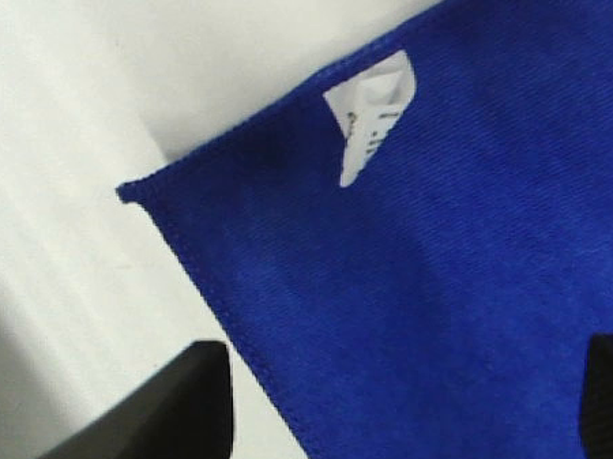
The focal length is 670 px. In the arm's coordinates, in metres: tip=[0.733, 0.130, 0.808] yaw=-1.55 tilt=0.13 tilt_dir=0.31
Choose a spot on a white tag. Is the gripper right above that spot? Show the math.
White tag: at (369, 102)
Spot straight below the gripper: (410, 258)
Offset right in the image: about -0.013 m
Offset up in the image: about 0.044 m
Image right, in the arm's axes = (cos(yaw), sin(yaw)) = (cos(-1.55), sin(-1.55)) = (0.021, -1.000)
Image up, in the arm's axes = (-sin(yaw), cos(yaw)) = (1.000, 0.021)
Move = offset right * image right + offset up * image up = -0.013 * (0.021, -1.000) + 0.044 * (1.000, 0.021) = (0.044, 0.014) m
New position = tip + move = (0.733, 0.130) + (0.044, 0.014) = (0.777, 0.144) m
Length of the move = sqrt(0.044^2 + 0.014^2) = 0.046 m
Lined up (within 0.02 m)? 0.046 >= 0.02, so no
